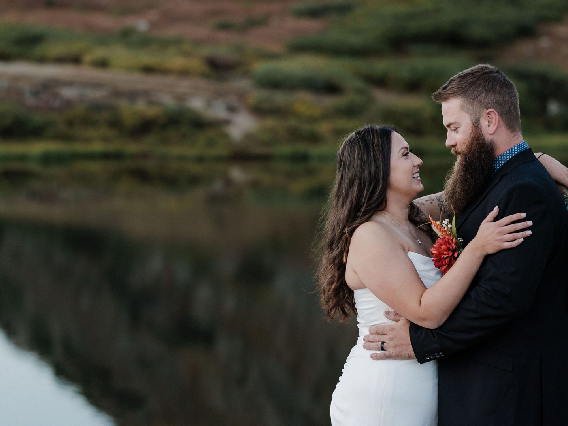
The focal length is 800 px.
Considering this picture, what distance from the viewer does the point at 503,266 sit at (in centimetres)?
215

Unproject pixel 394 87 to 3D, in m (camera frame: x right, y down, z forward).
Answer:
(3.67, -4.14, 26.58)

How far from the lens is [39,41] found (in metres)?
26.3

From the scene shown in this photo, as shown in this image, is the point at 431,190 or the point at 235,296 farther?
the point at 431,190

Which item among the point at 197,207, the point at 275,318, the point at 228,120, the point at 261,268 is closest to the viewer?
the point at 275,318

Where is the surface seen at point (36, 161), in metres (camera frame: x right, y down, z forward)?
(-5.66, -1.18, 18.44)

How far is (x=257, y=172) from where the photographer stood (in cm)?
1710

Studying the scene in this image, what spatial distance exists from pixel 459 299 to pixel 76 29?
30.3m

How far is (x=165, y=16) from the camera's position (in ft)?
111

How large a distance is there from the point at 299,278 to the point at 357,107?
15405 mm

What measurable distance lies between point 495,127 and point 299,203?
10591mm

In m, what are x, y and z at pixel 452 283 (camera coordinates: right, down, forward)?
(0.47, 0.20, 2.21)

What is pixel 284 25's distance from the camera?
108ft

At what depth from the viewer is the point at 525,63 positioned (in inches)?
1177

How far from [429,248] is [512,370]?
0.58 m

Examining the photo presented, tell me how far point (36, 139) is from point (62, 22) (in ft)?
44.4

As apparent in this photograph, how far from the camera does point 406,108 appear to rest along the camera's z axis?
23100 mm

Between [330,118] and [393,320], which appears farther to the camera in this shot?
[330,118]

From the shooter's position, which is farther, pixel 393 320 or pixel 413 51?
pixel 413 51

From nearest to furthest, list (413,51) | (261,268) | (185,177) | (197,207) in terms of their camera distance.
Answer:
(261,268) → (197,207) → (185,177) → (413,51)

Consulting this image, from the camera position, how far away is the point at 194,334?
6.79 metres

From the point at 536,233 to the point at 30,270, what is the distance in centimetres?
763

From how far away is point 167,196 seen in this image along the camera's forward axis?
13441 mm
